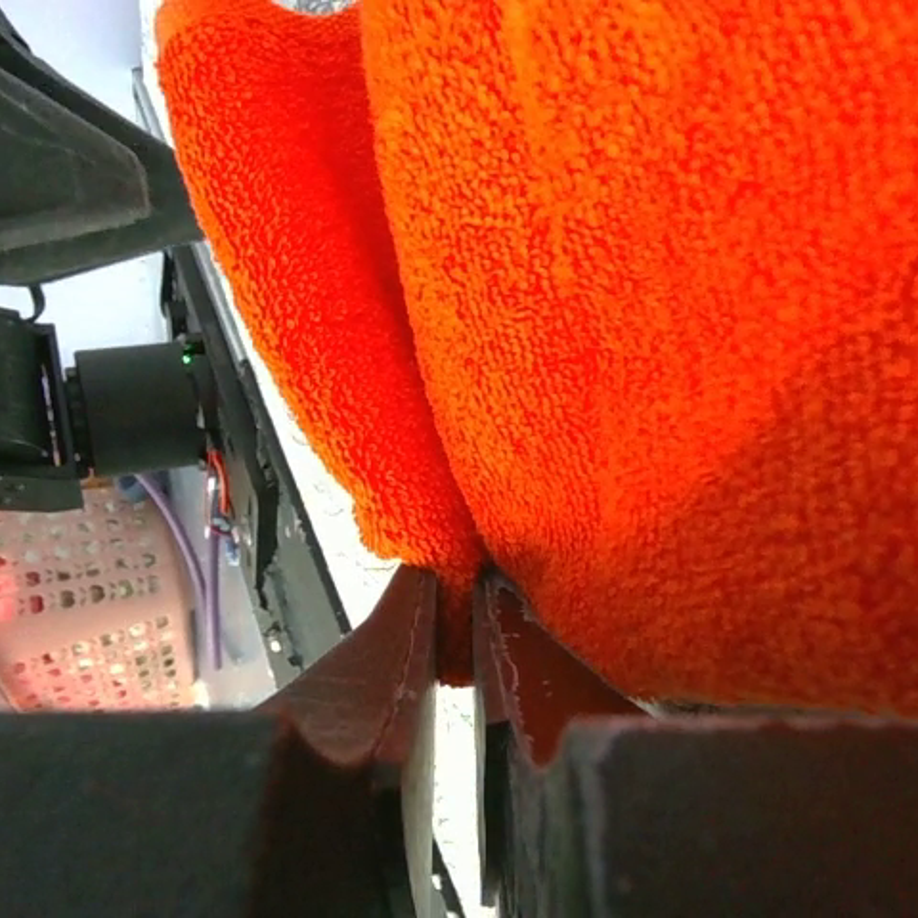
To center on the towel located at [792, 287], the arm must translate right.
